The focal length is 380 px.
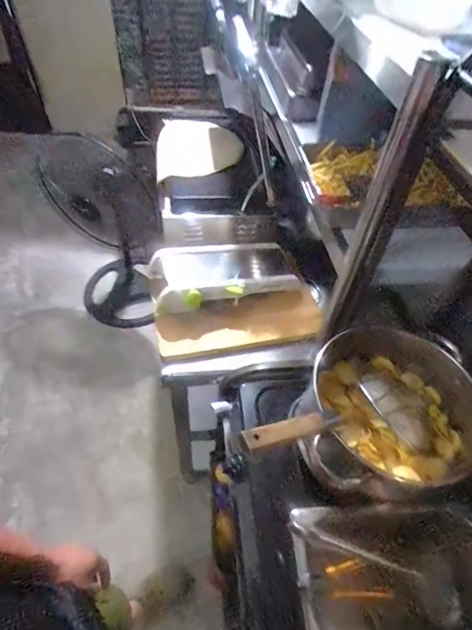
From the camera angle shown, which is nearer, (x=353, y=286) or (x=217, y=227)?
(x=353, y=286)

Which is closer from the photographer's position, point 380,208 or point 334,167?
point 380,208

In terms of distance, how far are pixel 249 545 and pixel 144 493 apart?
30.14 inches

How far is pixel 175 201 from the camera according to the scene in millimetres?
1019

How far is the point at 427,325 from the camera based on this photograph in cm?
71.6

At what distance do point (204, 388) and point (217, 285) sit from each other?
24.2cm

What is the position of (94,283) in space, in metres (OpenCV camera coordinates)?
(-0.822, -0.183, 2.235)

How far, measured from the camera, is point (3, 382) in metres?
1.802

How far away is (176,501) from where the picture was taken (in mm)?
1353

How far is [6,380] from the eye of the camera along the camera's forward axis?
1.811m

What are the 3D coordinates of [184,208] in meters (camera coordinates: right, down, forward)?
(-0.136, -0.283, 1.022)

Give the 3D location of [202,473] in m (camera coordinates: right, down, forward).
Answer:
(-0.122, 0.569, 1.381)

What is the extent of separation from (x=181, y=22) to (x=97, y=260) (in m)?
1.216

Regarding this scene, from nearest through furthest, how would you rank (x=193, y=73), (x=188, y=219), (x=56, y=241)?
(x=188, y=219) → (x=193, y=73) → (x=56, y=241)

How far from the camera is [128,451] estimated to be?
1601mm

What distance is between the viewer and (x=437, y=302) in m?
0.700

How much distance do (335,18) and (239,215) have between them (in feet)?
1.527

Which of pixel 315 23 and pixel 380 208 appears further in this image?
pixel 315 23

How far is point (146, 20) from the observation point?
4.700 ft

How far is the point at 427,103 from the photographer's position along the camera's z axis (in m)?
0.452

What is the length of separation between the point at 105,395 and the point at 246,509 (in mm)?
1181

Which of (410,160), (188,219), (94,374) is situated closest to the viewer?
(410,160)

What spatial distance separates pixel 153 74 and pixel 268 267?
1084 mm
